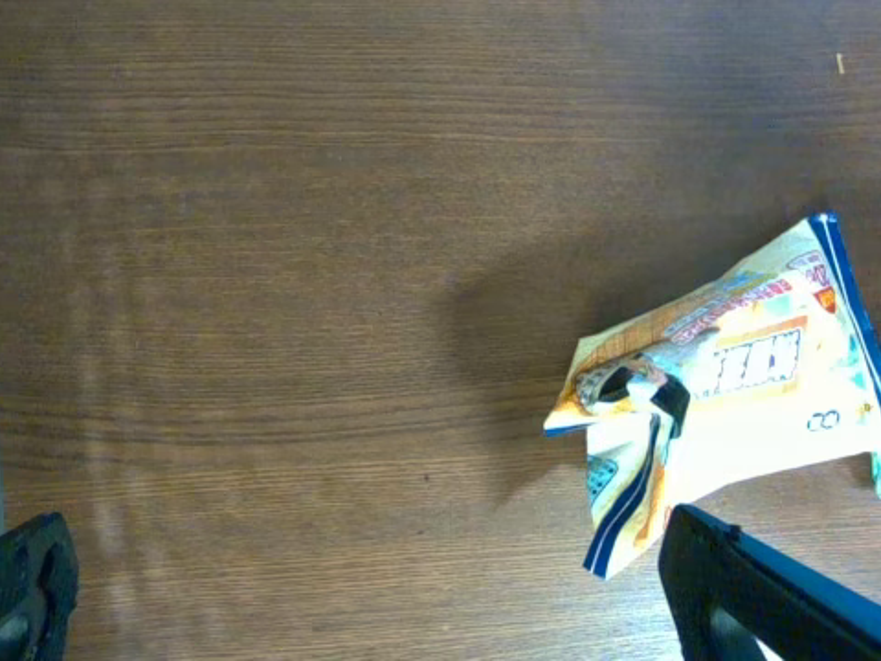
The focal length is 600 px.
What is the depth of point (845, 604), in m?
0.065
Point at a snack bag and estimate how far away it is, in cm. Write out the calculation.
Pixel: (735, 388)
Edges: (587, 448), (871, 328)
Size in the image = sqrt((871 - 587)**2 + (448 - 328)**2) = 308 px
Real size ~ 16.8 cm
Distance = focal length * real size / size in the image = 600 * 16.8 / 308 = 32.7 cm
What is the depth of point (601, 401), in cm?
26.7
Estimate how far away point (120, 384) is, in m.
0.315
